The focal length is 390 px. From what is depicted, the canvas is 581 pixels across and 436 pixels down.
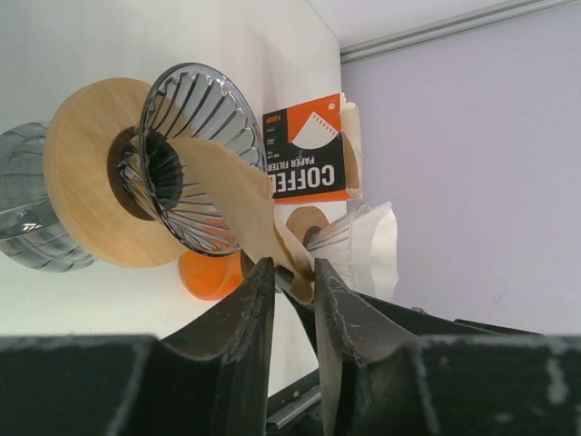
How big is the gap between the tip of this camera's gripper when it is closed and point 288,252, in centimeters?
0.9

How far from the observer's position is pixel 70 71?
1.059 feet

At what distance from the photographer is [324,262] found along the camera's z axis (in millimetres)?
141

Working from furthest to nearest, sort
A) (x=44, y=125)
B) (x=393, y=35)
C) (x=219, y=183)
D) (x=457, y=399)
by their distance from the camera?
(x=393, y=35) → (x=44, y=125) → (x=219, y=183) → (x=457, y=399)

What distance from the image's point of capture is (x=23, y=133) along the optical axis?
10.19 inches

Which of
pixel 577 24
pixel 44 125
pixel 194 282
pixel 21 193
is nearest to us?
pixel 21 193

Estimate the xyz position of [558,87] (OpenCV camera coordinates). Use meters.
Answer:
(0.525, -0.255, 0.747)

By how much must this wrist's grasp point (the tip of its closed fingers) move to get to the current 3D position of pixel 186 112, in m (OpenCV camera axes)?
(-0.066, -0.084, 0.093)

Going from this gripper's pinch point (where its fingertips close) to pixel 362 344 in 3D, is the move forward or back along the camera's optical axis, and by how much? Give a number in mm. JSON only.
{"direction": "back", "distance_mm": 79}

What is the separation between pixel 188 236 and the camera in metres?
0.213

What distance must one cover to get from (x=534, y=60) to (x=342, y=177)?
56.5 cm

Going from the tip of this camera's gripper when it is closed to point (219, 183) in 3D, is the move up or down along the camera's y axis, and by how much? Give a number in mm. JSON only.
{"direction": "up", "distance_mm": 32}

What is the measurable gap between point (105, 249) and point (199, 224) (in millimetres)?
56

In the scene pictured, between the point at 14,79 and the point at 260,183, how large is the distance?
0.243m

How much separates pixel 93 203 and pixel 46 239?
0.063 meters

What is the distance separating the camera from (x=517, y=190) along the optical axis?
76.6cm

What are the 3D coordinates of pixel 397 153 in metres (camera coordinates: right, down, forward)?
(0.245, -0.147, 0.890)

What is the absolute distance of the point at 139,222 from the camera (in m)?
0.241

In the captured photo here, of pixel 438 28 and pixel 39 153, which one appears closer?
pixel 39 153

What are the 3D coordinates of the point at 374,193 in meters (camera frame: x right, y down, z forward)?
(0.196, -0.056, 0.908)

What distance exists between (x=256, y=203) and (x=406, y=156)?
787 millimetres

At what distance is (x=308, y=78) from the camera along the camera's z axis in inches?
29.30

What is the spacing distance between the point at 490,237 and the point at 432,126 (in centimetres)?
26.9

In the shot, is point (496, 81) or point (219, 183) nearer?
point (219, 183)

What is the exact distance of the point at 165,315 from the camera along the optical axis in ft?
1.291

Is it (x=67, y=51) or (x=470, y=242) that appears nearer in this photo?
(x=67, y=51)

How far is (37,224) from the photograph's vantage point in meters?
0.214
